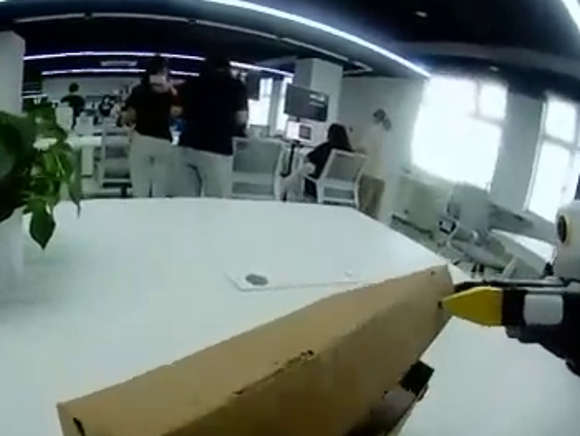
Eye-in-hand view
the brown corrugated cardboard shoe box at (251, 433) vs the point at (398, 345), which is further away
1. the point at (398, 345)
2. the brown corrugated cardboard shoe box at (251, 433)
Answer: 1
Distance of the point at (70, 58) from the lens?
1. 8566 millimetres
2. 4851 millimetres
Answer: 2
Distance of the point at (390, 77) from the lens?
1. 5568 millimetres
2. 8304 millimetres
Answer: 1
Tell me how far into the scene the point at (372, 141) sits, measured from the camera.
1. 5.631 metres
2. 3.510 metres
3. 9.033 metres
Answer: 2
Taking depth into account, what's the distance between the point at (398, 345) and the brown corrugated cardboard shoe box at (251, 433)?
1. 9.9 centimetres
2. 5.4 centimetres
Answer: 1
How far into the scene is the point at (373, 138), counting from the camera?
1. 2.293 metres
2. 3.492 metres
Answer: 2
